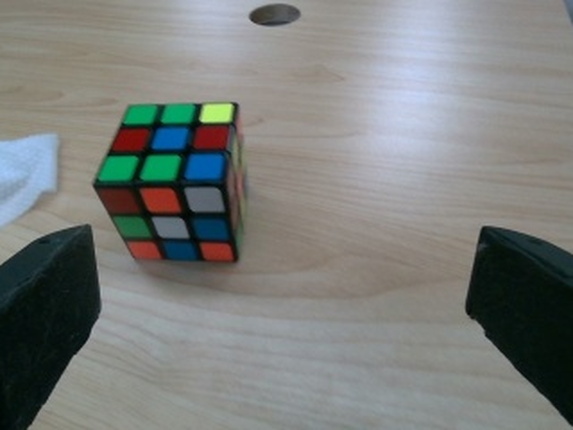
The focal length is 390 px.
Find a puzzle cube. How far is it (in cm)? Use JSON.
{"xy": [171, 181], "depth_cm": 15.8}
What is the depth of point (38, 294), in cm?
6.7
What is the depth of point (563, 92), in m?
0.27
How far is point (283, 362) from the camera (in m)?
0.17
